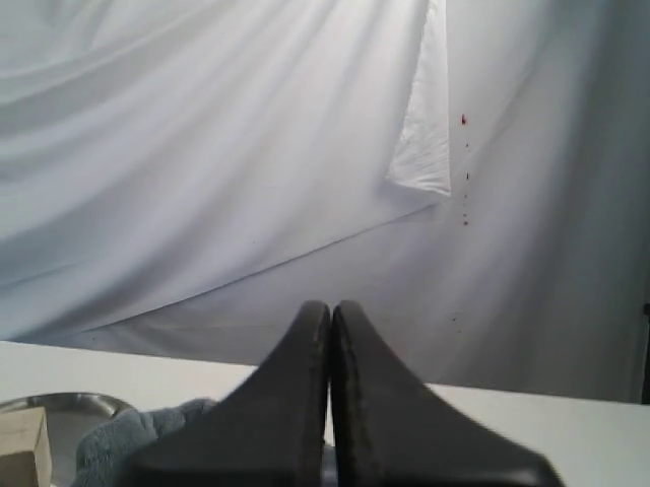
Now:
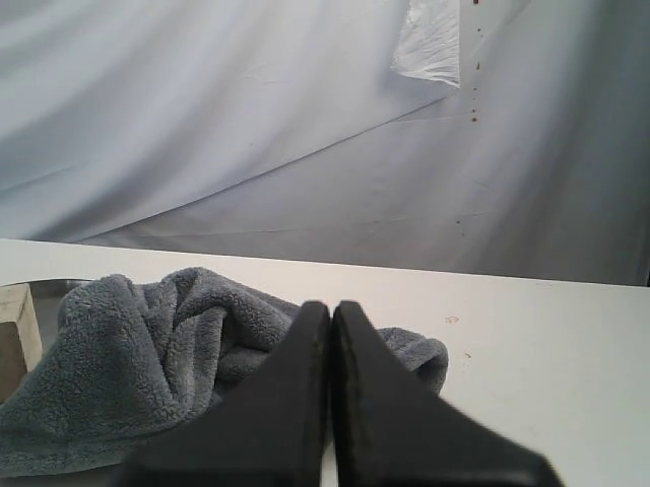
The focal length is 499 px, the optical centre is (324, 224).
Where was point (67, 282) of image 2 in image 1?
[78, 396]
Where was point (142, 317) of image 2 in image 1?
hidden
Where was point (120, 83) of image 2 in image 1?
[133, 185]
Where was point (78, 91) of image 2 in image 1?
[93, 192]
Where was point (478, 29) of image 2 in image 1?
[466, 145]
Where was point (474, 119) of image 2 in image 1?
[466, 222]
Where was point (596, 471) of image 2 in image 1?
out of view
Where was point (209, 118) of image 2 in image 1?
[215, 217]
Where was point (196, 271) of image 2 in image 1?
[204, 403]
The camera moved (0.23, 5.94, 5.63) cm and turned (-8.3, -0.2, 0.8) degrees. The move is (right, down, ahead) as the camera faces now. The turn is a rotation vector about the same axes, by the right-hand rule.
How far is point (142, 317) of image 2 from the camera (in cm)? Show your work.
In image 1: hidden, so can't triangulate
Estimated depth ≈ 38.1 cm
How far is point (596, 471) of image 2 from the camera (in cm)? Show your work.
In image 1: out of view, so can't triangulate
Estimated depth ≈ 38.2 cm
